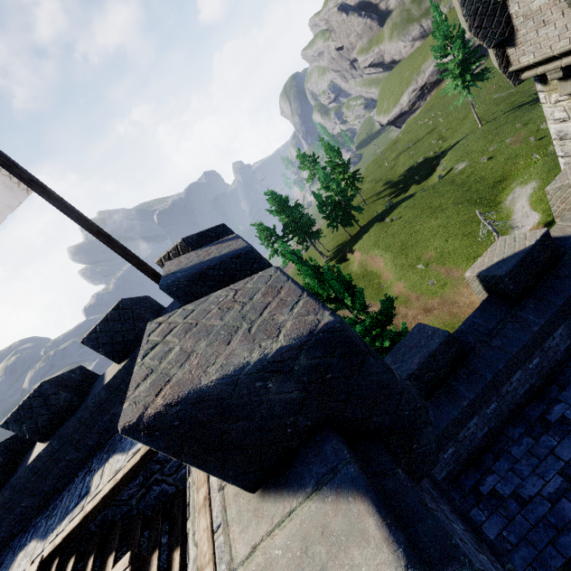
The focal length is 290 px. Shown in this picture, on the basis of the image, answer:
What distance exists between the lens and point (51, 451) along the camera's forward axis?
658 centimetres

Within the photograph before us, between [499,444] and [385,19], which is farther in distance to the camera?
[385,19]

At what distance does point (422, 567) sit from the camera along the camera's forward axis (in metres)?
1.18

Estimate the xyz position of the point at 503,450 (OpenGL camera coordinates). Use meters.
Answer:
(4.78, -3.62, -6.35)

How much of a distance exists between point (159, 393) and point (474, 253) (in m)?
27.3

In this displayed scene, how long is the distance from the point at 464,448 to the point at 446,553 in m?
6.32

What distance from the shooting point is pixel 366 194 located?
50.7 meters

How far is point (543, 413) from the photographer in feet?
20.7

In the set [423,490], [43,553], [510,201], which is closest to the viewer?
[423,490]

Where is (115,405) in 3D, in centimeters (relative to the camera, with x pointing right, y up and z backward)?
(-397, -279, -673)

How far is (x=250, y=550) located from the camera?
1.64 m

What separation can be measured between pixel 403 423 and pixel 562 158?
11786 mm

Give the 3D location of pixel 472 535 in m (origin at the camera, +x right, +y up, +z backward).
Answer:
(1.55, -2.08, -2.40)

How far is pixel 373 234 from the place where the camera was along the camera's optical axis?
36193mm

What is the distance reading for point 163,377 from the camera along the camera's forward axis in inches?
68.6

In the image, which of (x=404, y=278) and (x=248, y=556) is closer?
(x=248, y=556)

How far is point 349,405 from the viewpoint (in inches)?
74.7

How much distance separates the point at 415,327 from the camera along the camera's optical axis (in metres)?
7.24

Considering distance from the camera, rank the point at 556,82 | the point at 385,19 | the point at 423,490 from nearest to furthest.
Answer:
1. the point at 423,490
2. the point at 556,82
3. the point at 385,19

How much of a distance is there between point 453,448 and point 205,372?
678 cm

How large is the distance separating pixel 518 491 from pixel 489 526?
91 cm

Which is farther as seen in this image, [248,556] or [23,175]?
[23,175]

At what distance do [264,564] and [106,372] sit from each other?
23.4 feet
